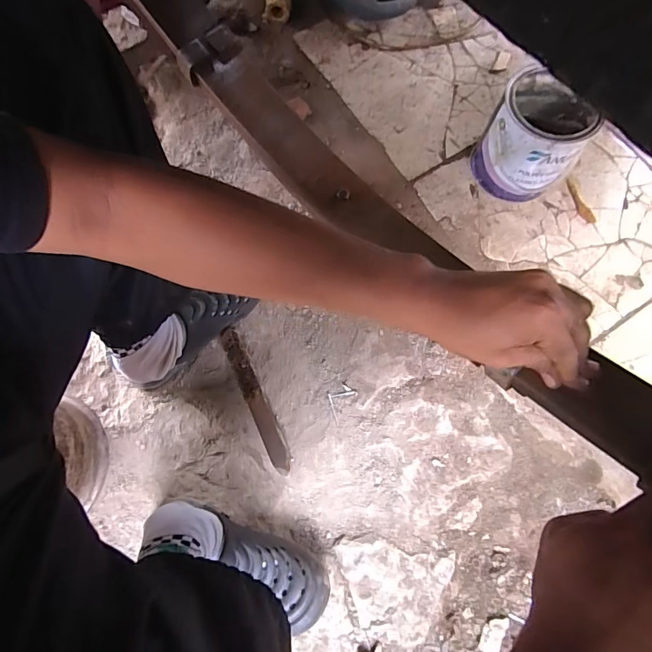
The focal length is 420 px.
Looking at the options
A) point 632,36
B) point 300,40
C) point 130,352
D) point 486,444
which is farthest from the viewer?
point 300,40

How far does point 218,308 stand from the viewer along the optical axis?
61.3 centimetres

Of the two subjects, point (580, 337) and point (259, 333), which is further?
point (259, 333)

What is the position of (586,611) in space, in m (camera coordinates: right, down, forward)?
(0.155, 0.171, 0.253)

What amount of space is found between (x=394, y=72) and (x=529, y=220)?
1.309ft

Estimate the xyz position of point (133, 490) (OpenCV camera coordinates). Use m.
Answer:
(-0.298, 0.255, 0.636)

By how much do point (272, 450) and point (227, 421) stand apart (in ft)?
0.300

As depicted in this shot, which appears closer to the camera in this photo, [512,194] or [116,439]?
[116,439]

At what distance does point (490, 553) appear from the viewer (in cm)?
62.2

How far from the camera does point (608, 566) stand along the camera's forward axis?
0.843 feet

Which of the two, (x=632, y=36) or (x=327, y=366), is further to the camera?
(x=327, y=366)

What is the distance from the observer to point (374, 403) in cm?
64.5

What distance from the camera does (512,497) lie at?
24.77 inches

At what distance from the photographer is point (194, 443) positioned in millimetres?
651

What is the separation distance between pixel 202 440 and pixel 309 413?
175 millimetres

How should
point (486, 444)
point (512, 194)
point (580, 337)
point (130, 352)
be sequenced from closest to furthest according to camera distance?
point (580, 337)
point (130, 352)
point (486, 444)
point (512, 194)

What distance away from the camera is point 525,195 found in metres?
0.740

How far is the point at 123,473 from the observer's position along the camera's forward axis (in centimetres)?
64.0

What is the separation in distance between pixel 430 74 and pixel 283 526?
0.873m

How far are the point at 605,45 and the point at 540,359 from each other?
231mm

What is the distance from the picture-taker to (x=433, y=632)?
59.2cm

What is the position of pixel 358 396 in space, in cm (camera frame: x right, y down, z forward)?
(5.0, 11.1, 65.2)

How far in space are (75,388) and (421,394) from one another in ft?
1.827
